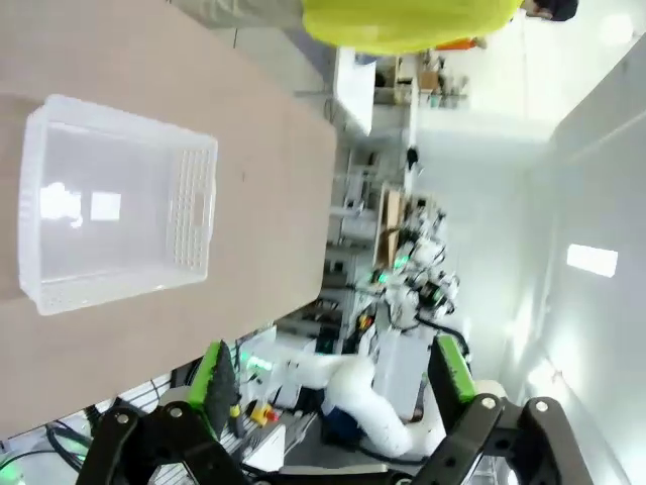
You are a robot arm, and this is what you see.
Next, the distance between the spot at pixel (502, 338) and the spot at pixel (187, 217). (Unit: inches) 188in
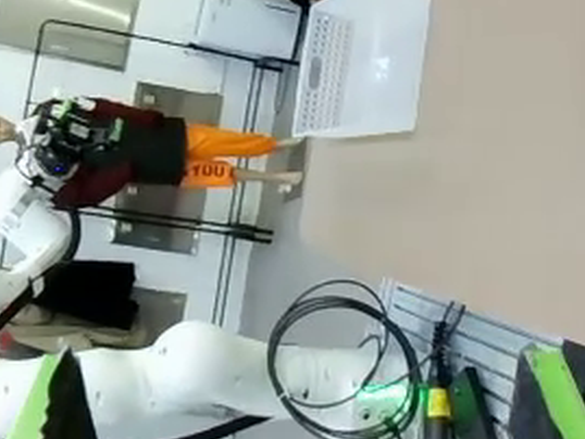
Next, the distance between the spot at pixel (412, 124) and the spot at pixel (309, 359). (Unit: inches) 15in
